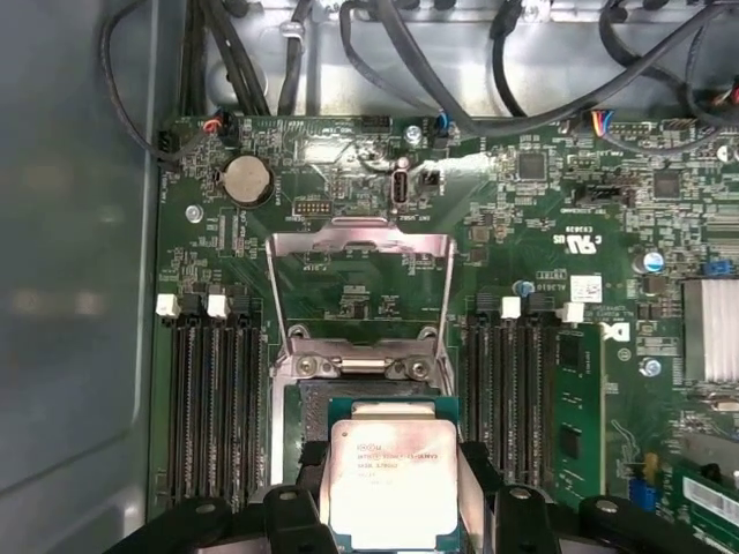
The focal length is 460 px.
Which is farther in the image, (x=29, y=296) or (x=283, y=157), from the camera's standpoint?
(x=283, y=157)

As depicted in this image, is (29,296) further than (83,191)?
No

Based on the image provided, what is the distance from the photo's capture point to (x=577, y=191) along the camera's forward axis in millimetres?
197

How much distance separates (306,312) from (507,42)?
0.16 m

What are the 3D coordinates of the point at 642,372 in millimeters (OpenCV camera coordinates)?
(116, 38, 191)

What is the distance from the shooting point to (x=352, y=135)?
201 mm

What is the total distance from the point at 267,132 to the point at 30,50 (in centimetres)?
8.9

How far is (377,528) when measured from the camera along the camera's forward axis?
0.15 meters

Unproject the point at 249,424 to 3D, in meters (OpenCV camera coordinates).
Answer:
(-0.049, 0.060, 0.192)

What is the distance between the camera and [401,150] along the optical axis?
0.20 metres

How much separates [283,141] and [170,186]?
5.3cm

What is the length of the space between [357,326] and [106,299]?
0.10 meters

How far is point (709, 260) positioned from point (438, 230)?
0.385 feet

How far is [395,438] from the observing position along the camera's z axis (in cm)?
15.5

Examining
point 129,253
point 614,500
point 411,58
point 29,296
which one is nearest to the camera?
point 614,500

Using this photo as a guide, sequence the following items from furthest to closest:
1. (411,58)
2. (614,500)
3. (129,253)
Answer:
(129,253) → (411,58) → (614,500)

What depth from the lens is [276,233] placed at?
195 millimetres

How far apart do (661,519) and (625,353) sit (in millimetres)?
106

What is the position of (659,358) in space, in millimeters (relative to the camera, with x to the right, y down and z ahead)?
(124, 32, 192)

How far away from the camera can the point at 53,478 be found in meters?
0.14

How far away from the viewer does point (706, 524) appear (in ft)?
0.49

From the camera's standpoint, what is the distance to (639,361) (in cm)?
19.2

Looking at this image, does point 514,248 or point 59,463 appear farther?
point 514,248
